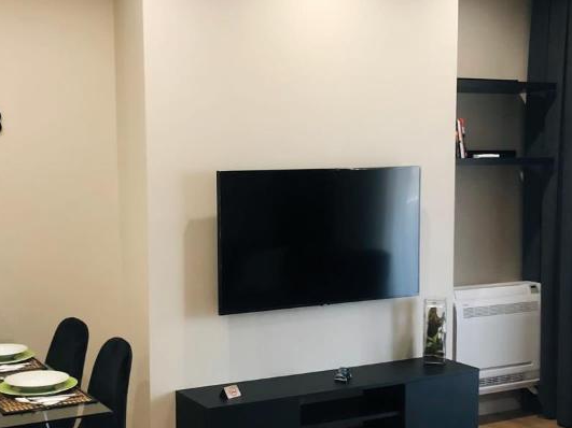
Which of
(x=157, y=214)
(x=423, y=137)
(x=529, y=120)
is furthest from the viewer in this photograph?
(x=529, y=120)

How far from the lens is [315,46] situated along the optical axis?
4287 millimetres

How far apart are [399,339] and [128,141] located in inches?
68.8

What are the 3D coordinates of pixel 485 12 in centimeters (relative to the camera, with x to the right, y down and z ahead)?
(116, -118, 535)

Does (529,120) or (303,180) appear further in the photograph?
(529,120)

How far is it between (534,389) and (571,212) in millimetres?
1093

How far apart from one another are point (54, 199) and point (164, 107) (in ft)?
2.25

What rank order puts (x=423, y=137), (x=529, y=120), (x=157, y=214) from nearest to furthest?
1. (x=157, y=214)
2. (x=423, y=137)
3. (x=529, y=120)

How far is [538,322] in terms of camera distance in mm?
5283

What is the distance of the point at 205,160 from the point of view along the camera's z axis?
402 cm

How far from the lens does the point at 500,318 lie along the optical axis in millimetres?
5132

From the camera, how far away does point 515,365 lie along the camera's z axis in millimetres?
5217

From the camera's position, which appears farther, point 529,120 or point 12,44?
point 529,120

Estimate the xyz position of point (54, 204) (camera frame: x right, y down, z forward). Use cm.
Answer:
(-108, -4, 405)

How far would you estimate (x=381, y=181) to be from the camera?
14.3ft

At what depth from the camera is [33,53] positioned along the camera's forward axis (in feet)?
13.0

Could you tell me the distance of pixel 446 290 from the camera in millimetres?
4777

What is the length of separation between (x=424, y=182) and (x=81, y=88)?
1805 millimetres

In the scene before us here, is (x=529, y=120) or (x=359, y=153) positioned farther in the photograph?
(x=529, y=120)

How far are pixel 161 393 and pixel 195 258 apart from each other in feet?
2.08

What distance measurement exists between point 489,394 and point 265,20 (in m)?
2.59

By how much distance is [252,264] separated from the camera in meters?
4.05

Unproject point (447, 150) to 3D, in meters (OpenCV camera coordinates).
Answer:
(0.84, -0.33, 4.73)
